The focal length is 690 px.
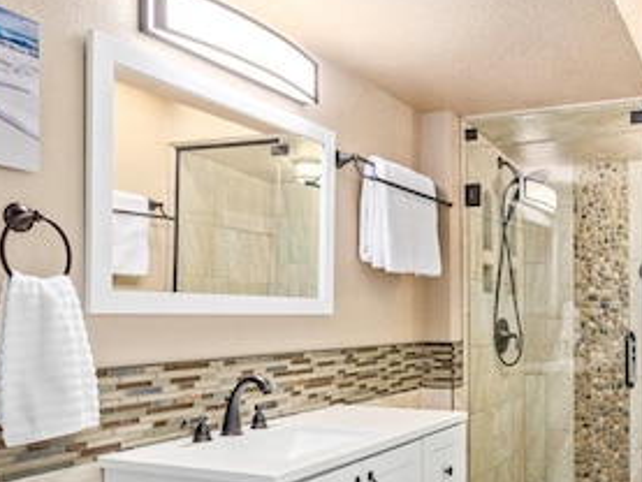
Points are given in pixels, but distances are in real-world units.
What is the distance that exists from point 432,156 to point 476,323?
819 mm

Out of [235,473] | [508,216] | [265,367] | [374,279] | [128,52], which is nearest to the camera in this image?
[235,473]

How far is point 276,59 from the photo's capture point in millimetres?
2373

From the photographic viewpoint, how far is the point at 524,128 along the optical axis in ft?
10.6

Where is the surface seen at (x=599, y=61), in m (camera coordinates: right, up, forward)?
(1.03, 0.67, 2.48)

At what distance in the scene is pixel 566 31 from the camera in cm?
226

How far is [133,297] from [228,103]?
664 mm

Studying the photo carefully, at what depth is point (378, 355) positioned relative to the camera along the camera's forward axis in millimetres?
2849

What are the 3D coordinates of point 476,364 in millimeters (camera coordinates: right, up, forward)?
(747, -597, 3227)

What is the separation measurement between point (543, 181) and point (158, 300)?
214 centimetres

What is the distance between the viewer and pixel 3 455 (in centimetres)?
161

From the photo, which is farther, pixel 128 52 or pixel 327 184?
pixel 327 184

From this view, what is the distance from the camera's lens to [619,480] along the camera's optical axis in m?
3.07

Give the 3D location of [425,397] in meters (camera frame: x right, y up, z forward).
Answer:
(0.48, -0.72, 3.12)

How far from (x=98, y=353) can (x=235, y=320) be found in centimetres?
47

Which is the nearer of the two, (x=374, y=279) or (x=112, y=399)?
(x=112, y=399)

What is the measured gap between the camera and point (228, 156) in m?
2.26

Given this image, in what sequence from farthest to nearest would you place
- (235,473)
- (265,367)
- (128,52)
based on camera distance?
(265,367) > (128,52) > (235,473)

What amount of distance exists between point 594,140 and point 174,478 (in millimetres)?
2422

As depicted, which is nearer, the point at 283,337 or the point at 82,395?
the point at 82,395

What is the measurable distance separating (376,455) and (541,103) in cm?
187

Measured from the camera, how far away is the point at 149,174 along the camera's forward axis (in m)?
2.03

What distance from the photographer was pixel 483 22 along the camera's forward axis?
225cm
